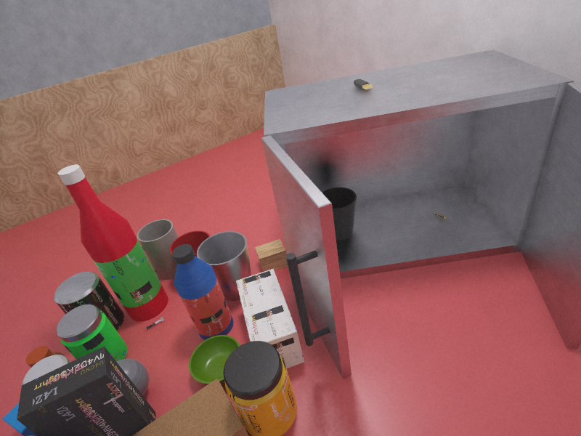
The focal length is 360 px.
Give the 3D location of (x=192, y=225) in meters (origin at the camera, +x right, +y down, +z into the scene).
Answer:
(-0.245, 0.019, 0.898)

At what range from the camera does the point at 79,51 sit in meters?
2.26

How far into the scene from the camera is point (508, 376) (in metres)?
0.48

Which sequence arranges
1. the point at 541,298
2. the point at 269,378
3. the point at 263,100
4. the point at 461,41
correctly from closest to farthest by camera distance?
the point at 269,378 → the point at 541,298 → the point at 461,41 → the point at 263,100

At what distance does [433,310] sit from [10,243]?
1.07m

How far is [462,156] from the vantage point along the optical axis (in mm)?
771

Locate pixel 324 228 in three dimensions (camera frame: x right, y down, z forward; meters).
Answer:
(0.034, 0.010, 0.355)

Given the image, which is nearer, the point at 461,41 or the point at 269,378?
the point at 269,378

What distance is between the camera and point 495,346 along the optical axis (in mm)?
517

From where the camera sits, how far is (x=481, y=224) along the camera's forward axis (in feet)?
2.31

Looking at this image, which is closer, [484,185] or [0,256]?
[484,185]

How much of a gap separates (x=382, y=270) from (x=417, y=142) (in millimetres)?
284

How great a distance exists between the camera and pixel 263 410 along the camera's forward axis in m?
0.42

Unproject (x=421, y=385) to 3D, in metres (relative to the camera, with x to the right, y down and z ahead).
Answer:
(0.179, 0.229, 0.490)

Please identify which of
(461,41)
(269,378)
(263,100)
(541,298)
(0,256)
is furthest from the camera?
(263,100)

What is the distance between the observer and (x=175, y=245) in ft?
2.32

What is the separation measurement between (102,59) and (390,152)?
229.9 centimetres

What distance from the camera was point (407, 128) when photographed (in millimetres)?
729

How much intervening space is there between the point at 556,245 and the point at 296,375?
42.2 centimetres

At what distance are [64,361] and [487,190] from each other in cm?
76.6

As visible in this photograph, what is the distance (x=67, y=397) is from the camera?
38.6cm

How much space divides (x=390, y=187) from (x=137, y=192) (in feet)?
2.46

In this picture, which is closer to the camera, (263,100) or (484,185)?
(484,185)
